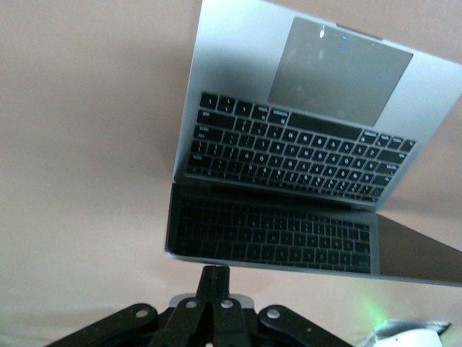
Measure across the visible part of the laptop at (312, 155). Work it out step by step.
True span: about 25.8 cm
Edge pixels: (293, 270), (335, 23)
Span in pixels = sqrt((335 - 293)^2 + (270 - 23)^2) = 251 px
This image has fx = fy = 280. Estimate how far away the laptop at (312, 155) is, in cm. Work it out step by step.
Distance = focal length * true span / span in pixels = 280 * 25.8 / 251 = 28.8 cm
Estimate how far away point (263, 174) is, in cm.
35.2
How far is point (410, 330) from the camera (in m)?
0.644
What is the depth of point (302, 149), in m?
0.337
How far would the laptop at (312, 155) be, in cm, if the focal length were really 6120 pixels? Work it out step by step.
Distance = focal length * true span / span in pixels = 6120 * 25.8 / 251 = 629.1 cm
